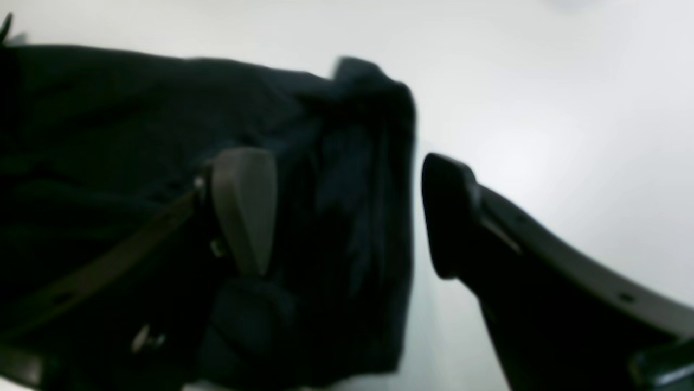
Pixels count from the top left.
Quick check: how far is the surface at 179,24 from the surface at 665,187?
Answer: Looks like 28.8 cm.
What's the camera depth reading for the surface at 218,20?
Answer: Looks like 16.4 cm.
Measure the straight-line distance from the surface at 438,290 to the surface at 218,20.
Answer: My estimate is 18.7 cm.
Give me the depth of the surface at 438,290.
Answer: About 15.0 cm.
